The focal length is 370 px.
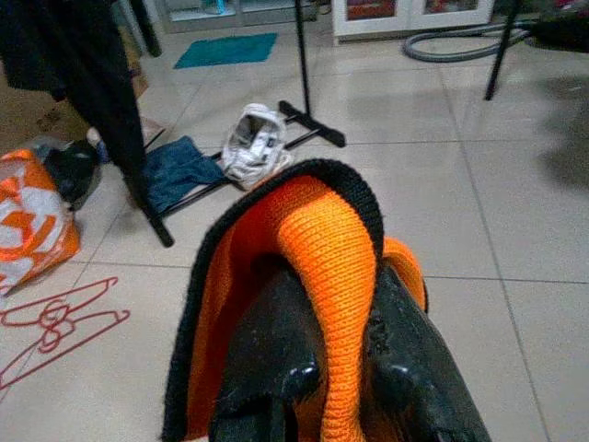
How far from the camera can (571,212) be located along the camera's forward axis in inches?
36.71

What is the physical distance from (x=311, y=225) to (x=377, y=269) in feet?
0.049

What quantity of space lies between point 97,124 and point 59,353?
560 mm

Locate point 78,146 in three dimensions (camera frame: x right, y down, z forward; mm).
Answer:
(-751, -249, 1294)

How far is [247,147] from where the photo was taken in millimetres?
1205

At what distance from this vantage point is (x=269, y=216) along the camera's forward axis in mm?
70

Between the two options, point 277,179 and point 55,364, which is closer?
point 277,179

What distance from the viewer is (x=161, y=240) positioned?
3.470ft

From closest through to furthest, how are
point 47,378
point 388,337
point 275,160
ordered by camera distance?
point 388,337, point 47,378, point 275,160

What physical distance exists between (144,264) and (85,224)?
31.5 cm

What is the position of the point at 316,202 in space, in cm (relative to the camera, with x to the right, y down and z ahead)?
(0.4, -0.3, 6.8)

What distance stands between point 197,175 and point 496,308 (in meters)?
0.903

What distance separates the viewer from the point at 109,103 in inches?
35.40

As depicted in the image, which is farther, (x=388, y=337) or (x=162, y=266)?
(x=162, y=266)

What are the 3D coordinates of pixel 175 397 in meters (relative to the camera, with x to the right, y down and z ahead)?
(-0.022, 0.034, 0.070)

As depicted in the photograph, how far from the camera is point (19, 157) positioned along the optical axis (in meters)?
0.910

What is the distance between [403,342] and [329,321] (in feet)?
0.040

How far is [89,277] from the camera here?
1.030 metres

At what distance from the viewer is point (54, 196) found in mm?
998

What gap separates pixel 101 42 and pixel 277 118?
0.518 m

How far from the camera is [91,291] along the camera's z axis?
0.998 m

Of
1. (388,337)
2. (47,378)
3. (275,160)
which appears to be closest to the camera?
(388,337)

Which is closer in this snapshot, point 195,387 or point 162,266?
point 195,387
